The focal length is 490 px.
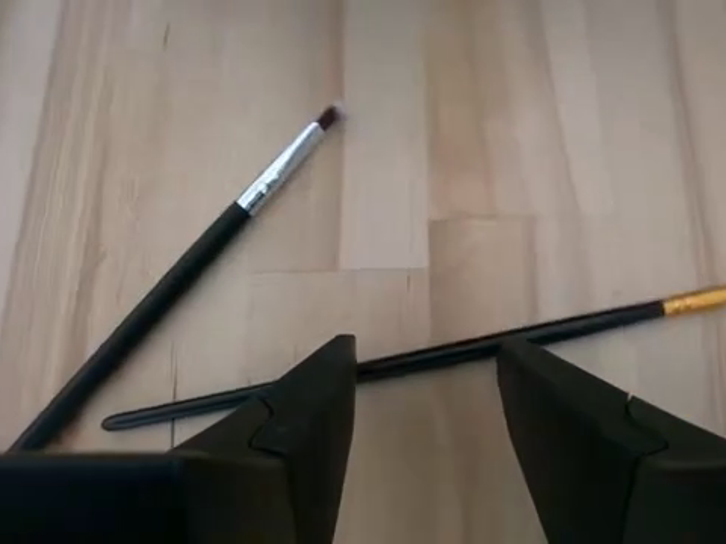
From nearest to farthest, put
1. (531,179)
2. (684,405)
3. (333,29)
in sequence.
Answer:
(684,405) → (531,179) → (333,29)

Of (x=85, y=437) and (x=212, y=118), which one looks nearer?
(x=85, y=437)

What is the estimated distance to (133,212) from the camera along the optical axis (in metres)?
0.139

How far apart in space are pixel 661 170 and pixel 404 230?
0.068 m

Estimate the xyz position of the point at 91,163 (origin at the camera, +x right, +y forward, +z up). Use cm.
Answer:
(-7.9, 14.6, 3.2)

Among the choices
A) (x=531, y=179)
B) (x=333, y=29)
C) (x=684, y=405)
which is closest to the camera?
(x=684, y=405)

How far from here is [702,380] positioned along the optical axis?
0.106m

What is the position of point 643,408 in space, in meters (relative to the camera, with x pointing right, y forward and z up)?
(0.040, 0.067, -0.019)

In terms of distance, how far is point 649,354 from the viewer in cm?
10.9

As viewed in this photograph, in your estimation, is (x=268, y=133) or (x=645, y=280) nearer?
(x=645, y=280)

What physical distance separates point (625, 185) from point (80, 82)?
0.163 metres

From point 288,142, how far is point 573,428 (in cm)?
10.5

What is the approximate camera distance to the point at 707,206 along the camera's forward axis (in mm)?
117

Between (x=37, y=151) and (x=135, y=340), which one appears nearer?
(x=135, y=340)

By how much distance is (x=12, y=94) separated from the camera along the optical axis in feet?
0.518

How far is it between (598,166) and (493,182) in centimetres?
2.7

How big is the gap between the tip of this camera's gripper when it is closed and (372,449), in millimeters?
25

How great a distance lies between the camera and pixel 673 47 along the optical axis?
13.1 cm

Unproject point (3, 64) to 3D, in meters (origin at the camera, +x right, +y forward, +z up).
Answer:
(-0.116, 0.162, 0.067)

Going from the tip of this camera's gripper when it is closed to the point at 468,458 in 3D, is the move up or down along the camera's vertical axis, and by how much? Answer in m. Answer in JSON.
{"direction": "down", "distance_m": 0.022}

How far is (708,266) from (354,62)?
109 mm

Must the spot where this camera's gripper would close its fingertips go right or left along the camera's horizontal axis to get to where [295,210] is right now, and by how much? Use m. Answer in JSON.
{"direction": "left", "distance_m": 0.033}

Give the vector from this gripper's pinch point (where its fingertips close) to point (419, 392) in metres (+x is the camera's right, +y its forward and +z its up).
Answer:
(-0.002, 0.006, -0.008)

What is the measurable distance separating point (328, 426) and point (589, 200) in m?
0.088

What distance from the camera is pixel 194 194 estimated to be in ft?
0.453

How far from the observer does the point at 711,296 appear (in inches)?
4.32

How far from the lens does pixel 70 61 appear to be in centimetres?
15.9
